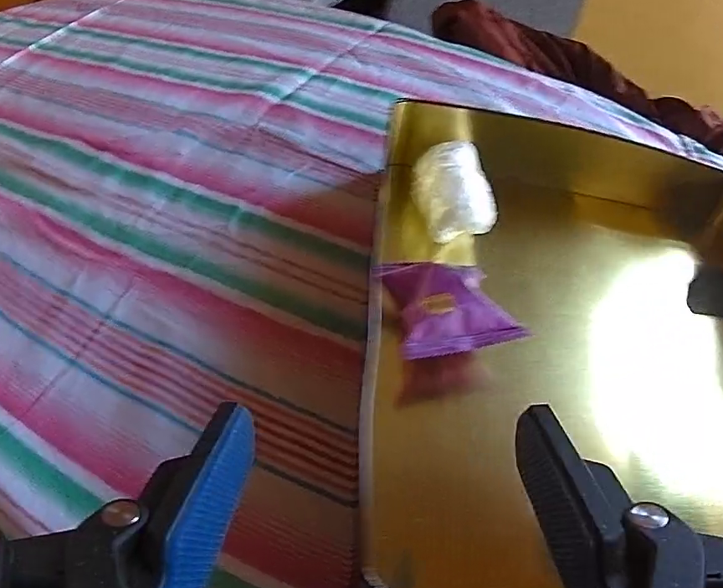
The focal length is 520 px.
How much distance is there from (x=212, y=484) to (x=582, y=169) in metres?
0.321

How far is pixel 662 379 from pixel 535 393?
81 mm

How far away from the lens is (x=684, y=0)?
0.716 metres

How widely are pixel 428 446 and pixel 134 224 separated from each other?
20.4 cm

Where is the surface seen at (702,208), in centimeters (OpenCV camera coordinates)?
(26.3, -6.4, 33.0)

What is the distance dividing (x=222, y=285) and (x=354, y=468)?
0.381 feet

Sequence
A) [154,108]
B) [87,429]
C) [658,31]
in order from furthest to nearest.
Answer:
[658,31]
[154,108]
[87,429]

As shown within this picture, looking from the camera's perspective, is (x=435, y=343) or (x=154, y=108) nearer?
(x=435, y=343)

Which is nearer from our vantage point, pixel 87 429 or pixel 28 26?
pixel 87 429

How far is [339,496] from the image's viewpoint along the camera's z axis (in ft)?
0.635

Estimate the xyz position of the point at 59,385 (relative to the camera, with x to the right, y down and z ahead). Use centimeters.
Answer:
(-13.9, 4.3, 20.5)

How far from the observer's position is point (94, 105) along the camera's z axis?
0.356 meters

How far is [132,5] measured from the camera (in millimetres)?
504

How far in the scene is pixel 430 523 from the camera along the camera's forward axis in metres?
0.190

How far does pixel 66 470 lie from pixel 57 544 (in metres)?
0.137

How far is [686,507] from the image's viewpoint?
196 mm

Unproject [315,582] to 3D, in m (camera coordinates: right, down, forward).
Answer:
(-0.018, 0.107, 0.169)

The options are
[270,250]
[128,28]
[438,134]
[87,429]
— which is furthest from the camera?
[128,28]

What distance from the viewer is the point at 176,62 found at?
412 millimetres

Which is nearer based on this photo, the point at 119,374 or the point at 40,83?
the point at 119,374

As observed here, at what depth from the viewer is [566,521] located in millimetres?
75

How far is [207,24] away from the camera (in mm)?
470

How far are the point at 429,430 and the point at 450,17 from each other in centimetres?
49.6
